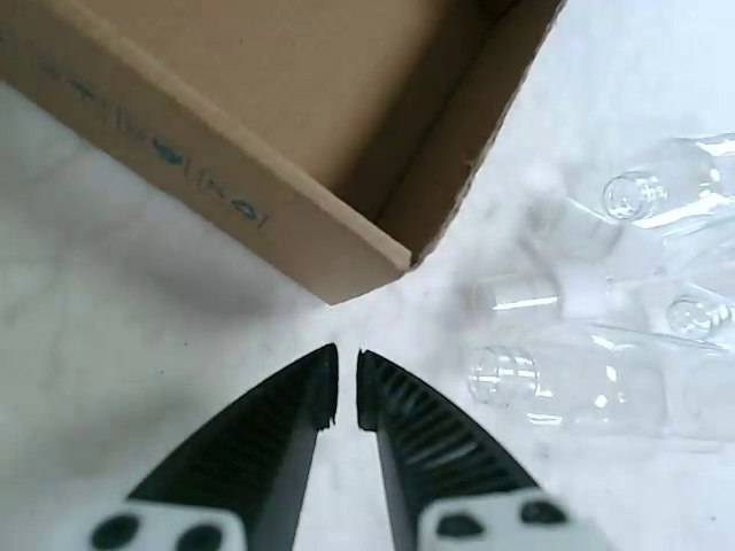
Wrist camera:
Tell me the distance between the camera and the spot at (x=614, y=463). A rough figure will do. About 212 mm.
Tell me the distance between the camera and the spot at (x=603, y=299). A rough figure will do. About 192 mm.
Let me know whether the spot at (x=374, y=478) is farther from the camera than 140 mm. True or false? True.
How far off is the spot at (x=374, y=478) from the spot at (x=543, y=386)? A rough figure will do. About 77 mm.
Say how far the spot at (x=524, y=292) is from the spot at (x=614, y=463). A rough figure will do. About 85 mm.
